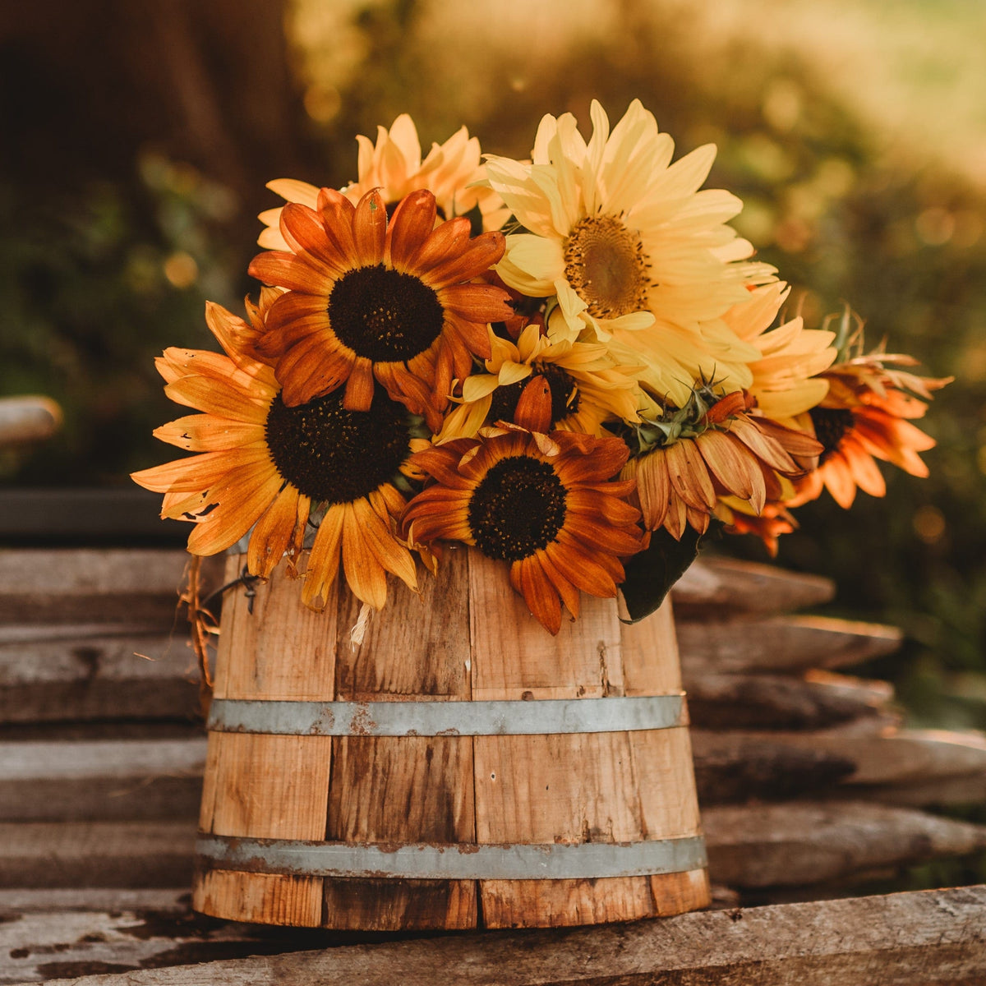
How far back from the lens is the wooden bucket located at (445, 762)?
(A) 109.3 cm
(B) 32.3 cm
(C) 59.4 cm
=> C
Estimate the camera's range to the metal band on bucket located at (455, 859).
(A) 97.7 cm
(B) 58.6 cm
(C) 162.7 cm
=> B
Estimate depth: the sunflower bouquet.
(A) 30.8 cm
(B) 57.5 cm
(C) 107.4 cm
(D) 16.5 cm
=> B
